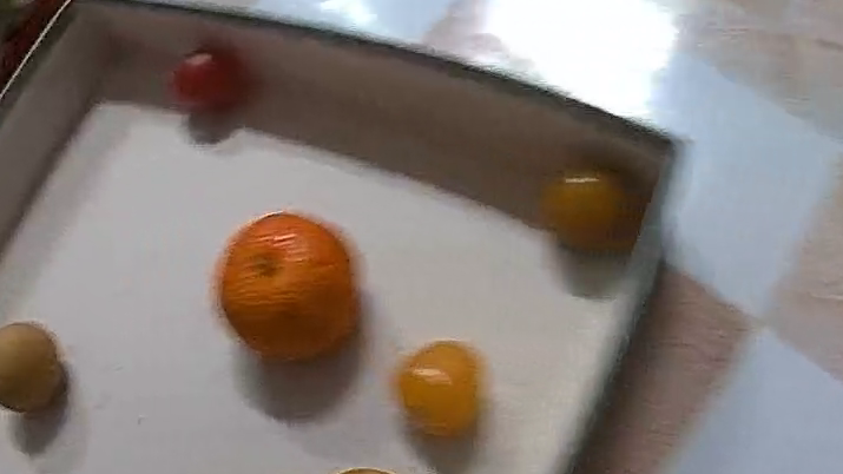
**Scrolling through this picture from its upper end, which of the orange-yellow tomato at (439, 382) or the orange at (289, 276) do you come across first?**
the orange

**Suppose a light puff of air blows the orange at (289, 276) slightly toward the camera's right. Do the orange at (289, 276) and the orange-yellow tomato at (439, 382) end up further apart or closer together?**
closer together

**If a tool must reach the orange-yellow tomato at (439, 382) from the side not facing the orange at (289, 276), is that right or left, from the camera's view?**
right

